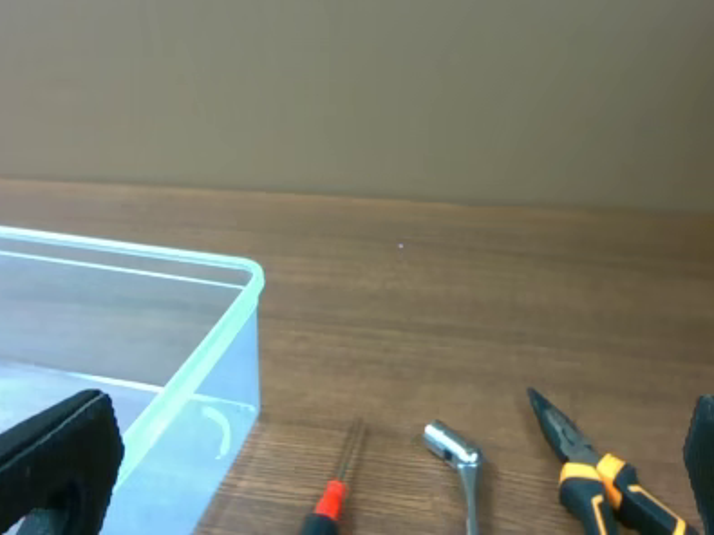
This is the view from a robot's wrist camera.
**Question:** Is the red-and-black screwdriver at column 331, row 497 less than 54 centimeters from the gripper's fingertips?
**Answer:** Yes.

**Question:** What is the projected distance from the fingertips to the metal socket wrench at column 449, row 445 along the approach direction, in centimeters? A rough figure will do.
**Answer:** 16 centimeters.

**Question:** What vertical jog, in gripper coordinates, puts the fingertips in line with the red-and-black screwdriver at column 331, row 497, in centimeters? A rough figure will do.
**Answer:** Down: 18 centimeters.

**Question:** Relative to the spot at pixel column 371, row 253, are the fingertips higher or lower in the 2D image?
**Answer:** Lower.

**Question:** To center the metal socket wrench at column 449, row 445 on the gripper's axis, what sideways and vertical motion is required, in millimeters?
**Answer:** Right: 23 millimeters, down: 178 millimeters.

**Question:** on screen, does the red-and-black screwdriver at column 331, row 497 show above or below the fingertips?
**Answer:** Below.

